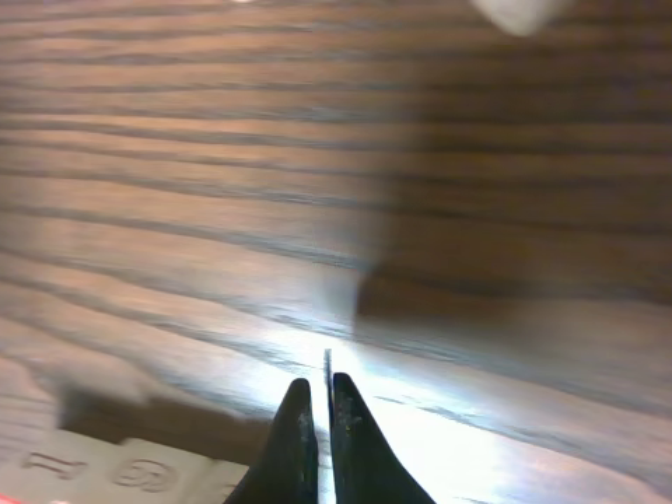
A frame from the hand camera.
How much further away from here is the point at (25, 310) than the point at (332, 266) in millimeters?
26mm

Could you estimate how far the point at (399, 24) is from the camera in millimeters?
104mm

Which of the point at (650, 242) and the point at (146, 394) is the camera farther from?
The point at (146, 394)

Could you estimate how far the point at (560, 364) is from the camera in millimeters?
107mm

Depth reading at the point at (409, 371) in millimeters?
116mm

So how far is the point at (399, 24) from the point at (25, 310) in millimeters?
141mm

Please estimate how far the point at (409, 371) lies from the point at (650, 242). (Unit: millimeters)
60mm

